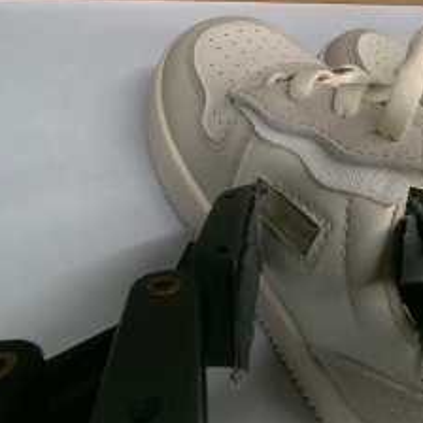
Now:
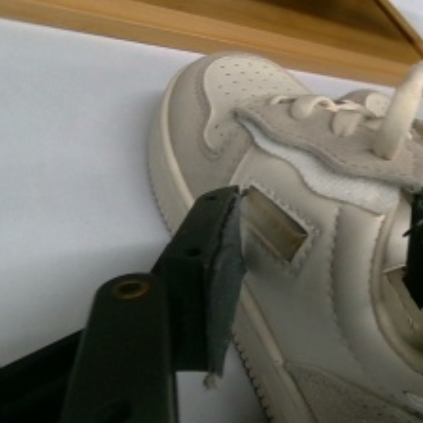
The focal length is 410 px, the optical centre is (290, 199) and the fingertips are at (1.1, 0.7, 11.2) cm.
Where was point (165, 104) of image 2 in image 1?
[158, 89]
